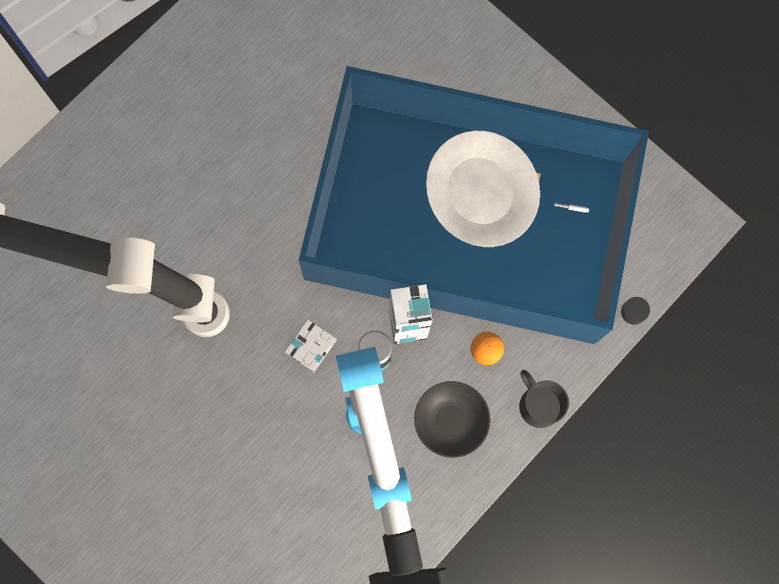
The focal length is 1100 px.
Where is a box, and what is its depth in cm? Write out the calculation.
Position in the image: (310, 345)
Edges: (299, 363), (321, 329)
Size in pixels = √((321 - 299)² + (363 - 329)²) = 40 px
True size ≈ 8.0 cm
Depth = focal length × true size / size in pixels = 1100 × 8.0 / 40 = 220.0 cm
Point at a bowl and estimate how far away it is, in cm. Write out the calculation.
Position in the image: (452, 419)
Edges: (451, 381), (451, 457)
Size in pixels = 457 - 381 = 76 px
True size ≈ 14.6 cm
Depth = focal length × true size / size in pixels = 1100 × 14.6 / 76 = 211.3 cm
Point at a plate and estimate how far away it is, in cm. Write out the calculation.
Position in the image: (483, 188)
Edges: (440, 146), (525, 230)
Size in pixels = √((525 - 440)² + (230 - 146)²) = 120 px
True size ≈ 23.7 cm
Depth = focal length × true size / size in pixels = 1100 × 23.7 / 120 = 217.2 cm
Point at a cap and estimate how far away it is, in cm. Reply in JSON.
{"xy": [635, 311], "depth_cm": 218.9}
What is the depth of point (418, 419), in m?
2.14
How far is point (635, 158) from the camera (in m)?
2.13
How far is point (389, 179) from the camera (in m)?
2.27
